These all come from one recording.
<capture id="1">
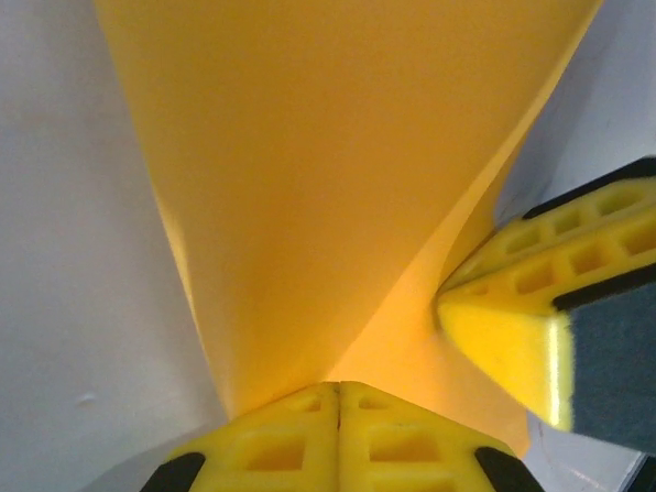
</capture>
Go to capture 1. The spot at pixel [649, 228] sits 0.095 metres from the camera.
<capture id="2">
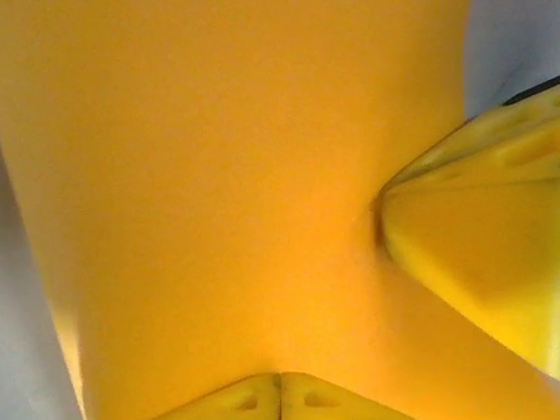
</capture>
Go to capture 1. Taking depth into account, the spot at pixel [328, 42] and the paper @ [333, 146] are 0.020 metres apart.
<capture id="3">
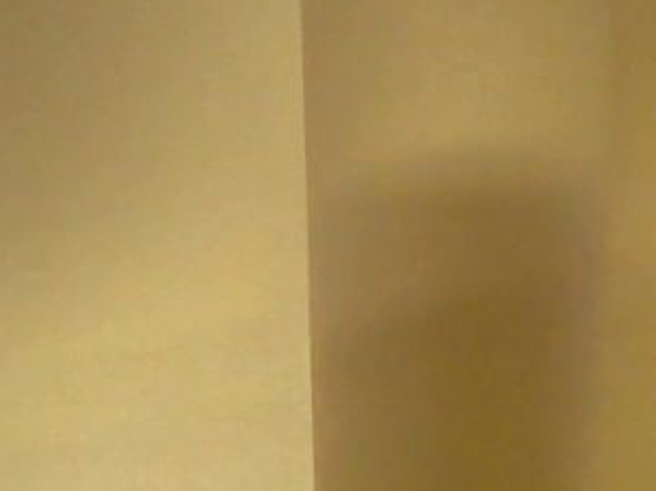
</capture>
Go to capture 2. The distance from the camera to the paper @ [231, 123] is 0.077 metres.
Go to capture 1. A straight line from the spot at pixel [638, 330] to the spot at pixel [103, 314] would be 0.100 metres long.
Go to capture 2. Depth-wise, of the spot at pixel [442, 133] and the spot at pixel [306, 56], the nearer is the spot at pixel [306, 56].
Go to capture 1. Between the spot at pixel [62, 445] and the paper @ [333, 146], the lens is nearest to the spot at pixel [62, 445].
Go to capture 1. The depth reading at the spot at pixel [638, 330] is 0.085 metres.
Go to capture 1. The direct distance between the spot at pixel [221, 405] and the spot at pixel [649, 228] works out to 0.100 metres.
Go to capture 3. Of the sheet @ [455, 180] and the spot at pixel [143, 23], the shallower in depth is the sheet @ [455, 180].
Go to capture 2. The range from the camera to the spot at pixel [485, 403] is 0.160 metres.
